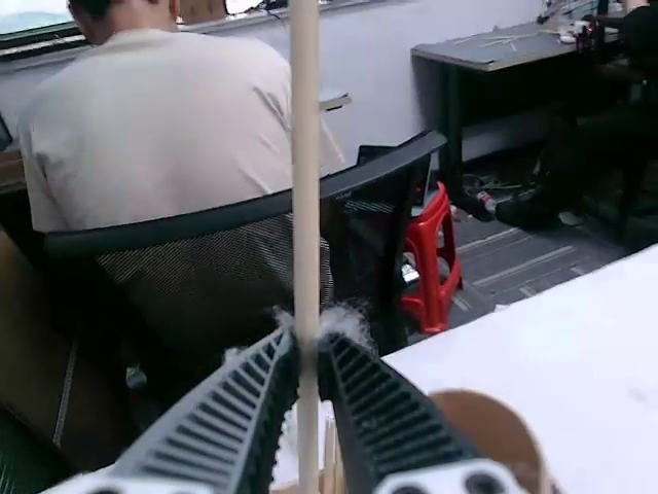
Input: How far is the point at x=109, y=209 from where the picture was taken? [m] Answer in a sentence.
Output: The distance from the camera to the point at x=109, y=209 is 0.644 metres.
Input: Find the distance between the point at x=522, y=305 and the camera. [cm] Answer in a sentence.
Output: In this image, the depth of the point at x=522, y=305 is roughly 50.6 centimetres.
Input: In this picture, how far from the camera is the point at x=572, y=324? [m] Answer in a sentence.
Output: Measured from the camera, the point at x=572, y=324 is 0.478 metres away.
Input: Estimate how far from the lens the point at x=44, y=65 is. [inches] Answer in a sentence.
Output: The distance between the lens and the point at x=44, y=65 is 56.6 inches.
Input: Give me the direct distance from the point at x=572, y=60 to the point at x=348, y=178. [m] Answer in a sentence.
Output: Taking depth into account, the point at x=572, y=60 and the point at x=348, y=178 are 1.743 metres apart.
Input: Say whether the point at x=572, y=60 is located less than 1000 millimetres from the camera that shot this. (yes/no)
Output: no
